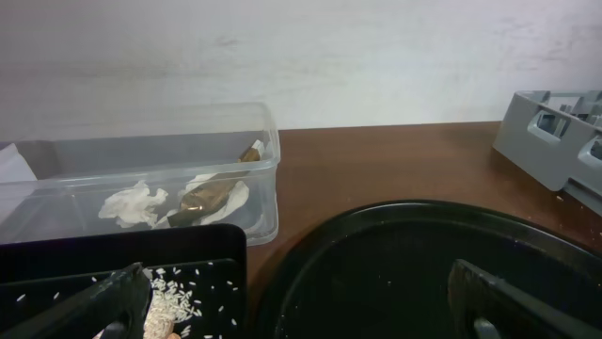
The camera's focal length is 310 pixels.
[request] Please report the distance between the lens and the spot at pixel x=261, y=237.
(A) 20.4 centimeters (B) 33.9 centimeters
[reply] B
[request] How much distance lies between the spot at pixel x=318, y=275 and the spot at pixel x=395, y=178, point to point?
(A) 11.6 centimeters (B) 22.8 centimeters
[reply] B
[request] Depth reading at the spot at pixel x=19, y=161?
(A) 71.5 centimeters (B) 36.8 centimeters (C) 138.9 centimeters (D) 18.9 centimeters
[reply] B
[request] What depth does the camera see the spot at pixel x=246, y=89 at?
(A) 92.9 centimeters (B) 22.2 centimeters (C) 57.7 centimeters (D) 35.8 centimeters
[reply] C
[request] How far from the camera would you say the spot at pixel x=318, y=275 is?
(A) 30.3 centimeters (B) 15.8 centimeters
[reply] A
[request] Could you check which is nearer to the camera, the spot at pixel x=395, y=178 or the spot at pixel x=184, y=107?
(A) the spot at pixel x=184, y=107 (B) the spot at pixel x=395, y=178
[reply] B
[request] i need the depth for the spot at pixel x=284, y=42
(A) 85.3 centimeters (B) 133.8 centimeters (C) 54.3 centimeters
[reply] C
